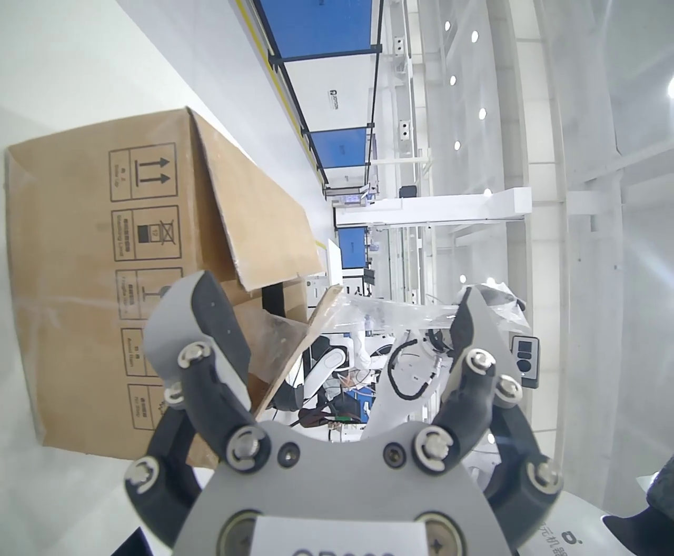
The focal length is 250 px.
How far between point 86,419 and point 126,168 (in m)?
0.190

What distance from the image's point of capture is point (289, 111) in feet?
10.645

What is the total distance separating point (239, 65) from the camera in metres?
1.870

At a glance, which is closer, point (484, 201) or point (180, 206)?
point (180, 206)

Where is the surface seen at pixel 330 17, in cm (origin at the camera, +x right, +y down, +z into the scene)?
(-11.9, -233.4, 211.5)

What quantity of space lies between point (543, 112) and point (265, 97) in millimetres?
4458

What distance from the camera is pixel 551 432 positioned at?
4.430 meters

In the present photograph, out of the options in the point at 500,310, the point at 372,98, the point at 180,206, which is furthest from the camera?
the point at 372,98

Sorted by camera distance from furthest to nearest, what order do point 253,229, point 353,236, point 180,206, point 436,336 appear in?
1. point 353,236
2. point 436,336
3. point 253,229
4. point 180,206

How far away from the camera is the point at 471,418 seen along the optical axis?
2.58 inches

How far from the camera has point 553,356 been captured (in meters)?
4.334

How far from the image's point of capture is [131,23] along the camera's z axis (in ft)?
0.872

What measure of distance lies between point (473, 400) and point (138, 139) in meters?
0.229

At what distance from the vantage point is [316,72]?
2.764 metres

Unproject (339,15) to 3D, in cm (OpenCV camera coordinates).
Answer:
(-3.9, -234.2, 210.2)

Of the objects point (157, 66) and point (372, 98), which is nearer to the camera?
point (157, 66)

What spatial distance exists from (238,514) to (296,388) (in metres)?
2.103

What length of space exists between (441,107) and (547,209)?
12.999 feet

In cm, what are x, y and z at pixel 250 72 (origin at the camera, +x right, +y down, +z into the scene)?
(-80.1, -175.7, 206.6)

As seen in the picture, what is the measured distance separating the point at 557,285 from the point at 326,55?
4.967m

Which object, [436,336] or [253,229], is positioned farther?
[436,336]

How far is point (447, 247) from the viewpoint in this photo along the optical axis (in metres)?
7.145

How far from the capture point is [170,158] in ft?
0.509
